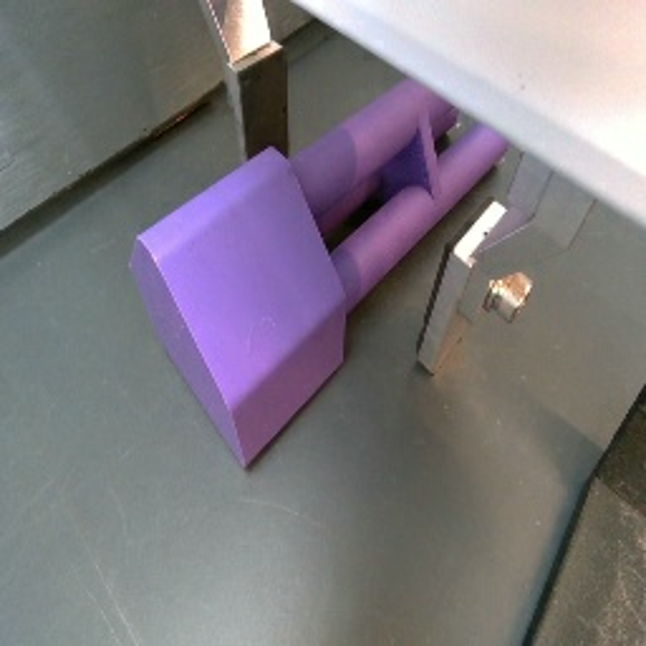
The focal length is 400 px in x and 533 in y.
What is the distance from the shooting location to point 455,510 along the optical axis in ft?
0.356

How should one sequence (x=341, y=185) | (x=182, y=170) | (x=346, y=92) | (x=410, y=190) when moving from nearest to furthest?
1. (x=341, y=185)
2. (x=410, y=190)
3. (x=182, y=170)
4. (x=346, y=92)

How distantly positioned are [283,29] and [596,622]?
24.2cm

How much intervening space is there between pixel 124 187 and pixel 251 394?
0.129 m

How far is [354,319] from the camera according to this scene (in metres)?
0.141

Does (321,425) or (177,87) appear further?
(177,87)

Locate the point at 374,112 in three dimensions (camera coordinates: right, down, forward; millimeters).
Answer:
(19, -52, 128)

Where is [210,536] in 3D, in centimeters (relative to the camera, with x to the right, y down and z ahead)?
(-2.9, 4.4, 10.9)

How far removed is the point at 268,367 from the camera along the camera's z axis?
10.0cm

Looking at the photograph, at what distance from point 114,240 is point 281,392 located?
0.343ft

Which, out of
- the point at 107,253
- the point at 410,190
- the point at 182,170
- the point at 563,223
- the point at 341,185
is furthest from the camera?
the point at 182,170

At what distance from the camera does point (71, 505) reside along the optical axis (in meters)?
0.115

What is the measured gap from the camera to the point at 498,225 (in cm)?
10.6

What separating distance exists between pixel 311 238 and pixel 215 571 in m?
0.072

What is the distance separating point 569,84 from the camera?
0.058m

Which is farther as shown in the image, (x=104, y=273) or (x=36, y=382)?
(x=104, y=273)

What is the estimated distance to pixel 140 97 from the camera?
189mm

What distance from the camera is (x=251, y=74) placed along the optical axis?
127mm

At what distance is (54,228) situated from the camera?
174 mm

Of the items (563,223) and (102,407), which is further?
(102,407)

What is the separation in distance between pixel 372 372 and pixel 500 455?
4.2 centimetres

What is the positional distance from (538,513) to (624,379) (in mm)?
49

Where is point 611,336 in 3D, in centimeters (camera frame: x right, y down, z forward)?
(10.0, 0.3, 13.2)
